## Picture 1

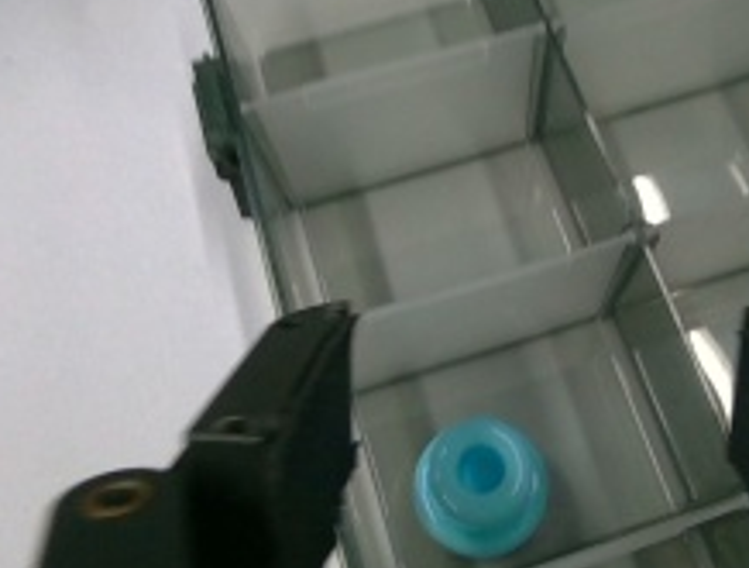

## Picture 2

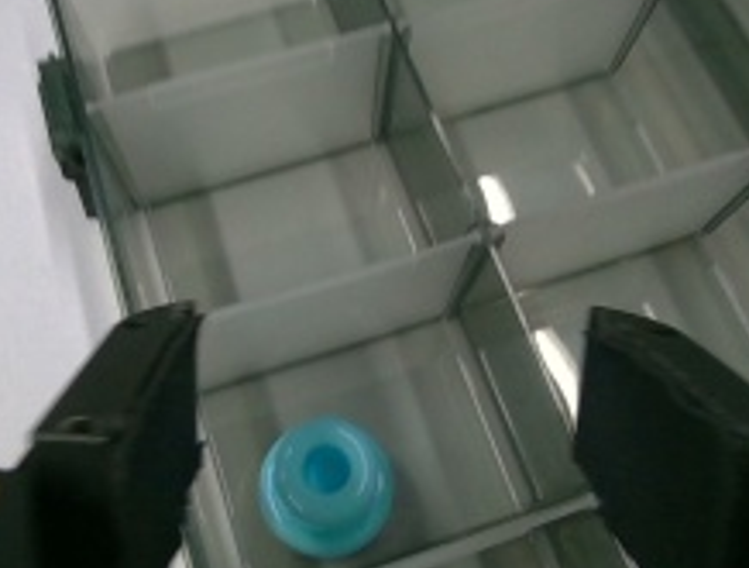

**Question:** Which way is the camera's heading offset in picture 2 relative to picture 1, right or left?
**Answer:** right

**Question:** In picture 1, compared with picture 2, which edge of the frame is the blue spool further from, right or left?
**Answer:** left

